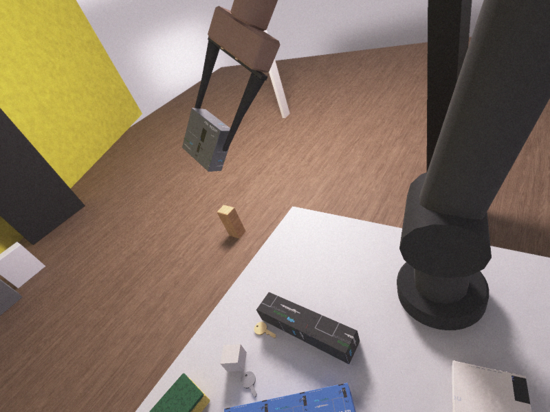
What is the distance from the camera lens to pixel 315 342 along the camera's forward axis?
543 millimetres

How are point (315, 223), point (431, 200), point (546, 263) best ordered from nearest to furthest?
point (431, 200) < point (546, 263) < point (315, 223)

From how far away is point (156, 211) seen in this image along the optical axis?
9.216ft

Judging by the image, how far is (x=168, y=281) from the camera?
2.092m

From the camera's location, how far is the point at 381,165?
2.381 metres

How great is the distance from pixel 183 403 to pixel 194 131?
0.444 meters

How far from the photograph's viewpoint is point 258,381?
0.544 metres

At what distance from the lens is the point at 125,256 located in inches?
95.97

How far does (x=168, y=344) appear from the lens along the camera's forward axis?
1727mm

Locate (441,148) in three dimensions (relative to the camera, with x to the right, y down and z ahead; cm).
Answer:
(19.3, -6.7, 36.9)

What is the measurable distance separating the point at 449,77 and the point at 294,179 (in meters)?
1.436

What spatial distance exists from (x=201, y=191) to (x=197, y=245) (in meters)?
0.692

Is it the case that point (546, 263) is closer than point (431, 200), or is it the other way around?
point (431, 200)

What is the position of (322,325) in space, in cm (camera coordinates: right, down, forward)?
(8.2, 20.6, 54.6)

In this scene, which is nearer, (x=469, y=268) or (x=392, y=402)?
(x=469, y=268)

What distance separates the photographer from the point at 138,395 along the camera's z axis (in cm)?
155.6

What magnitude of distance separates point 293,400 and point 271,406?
3.5 centimetres

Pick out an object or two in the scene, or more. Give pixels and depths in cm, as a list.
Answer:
- key (249, 382): 54.4 cm
- block (233, 358): 55.4 cm
- box (206, 139): 49.6 cm
